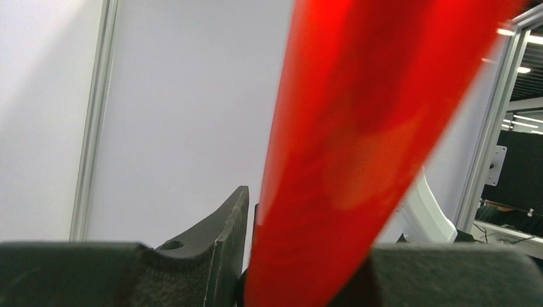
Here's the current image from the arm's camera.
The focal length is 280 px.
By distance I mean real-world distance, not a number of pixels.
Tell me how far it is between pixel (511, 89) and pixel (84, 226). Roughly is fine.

Around 47 in

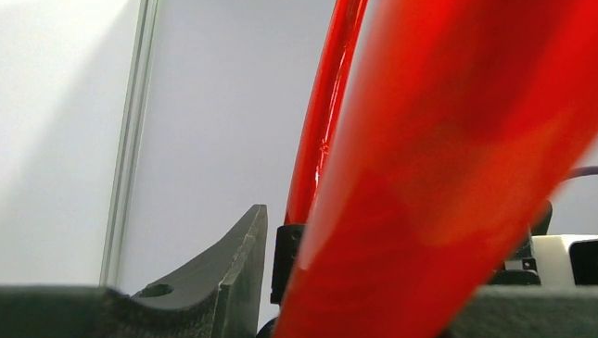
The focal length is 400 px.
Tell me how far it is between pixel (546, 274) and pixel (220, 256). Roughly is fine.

Around 8 in

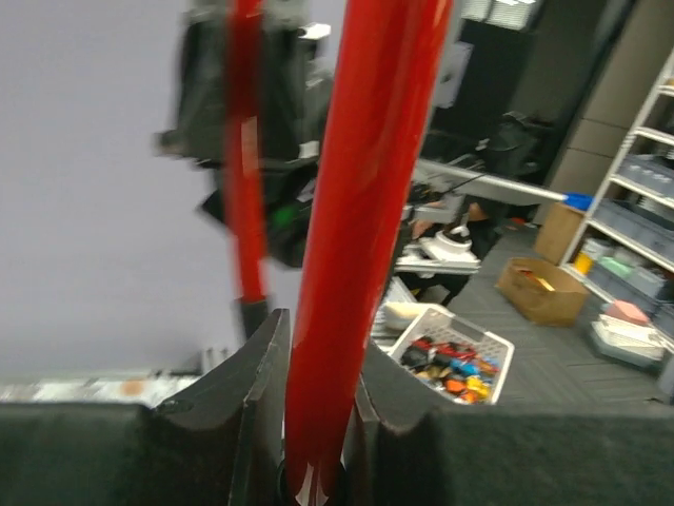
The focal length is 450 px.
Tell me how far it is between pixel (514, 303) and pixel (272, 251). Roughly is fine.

Around 129 in

